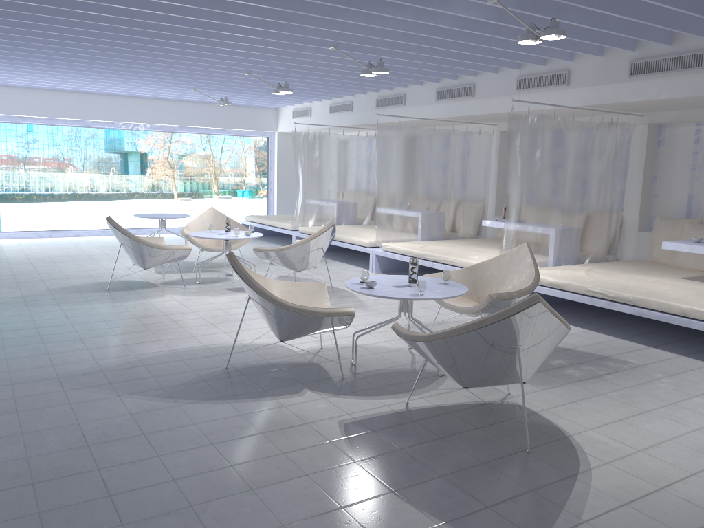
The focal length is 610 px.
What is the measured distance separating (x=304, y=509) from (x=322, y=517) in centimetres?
9

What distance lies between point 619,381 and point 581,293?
52.4 inches

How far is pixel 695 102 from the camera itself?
5631 mm

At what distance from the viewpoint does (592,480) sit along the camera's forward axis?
2.62 metres

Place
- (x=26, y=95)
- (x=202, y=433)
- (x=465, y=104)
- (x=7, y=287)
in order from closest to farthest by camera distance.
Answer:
(x=202, y=433) < (x=7, y=287) < (x=465, y=104) < (x=26, y=95)

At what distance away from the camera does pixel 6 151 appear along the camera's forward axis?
1129 cm

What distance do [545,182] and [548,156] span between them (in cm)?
26

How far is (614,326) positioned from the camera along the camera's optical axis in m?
5.35

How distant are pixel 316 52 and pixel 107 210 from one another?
7.74m

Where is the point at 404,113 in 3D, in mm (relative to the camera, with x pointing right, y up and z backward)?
(748, 2136, -8670)

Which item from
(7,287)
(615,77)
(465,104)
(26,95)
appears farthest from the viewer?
(26,95)

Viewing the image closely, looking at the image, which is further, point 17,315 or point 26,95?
point 26,95

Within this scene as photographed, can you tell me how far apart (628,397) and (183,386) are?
2.64 metres

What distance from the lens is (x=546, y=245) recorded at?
6.20 meters

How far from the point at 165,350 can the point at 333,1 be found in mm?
2747

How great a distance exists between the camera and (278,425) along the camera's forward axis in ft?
10.2

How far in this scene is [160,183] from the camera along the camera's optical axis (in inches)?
506

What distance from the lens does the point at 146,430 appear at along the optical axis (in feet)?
9.83

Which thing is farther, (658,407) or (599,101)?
(599,101)

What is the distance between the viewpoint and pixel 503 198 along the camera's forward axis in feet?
28.6

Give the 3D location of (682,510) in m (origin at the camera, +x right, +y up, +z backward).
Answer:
(1.30, -0.97, -2.41)

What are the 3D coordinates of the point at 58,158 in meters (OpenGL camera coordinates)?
(-5.66, 2.04, -11.77)
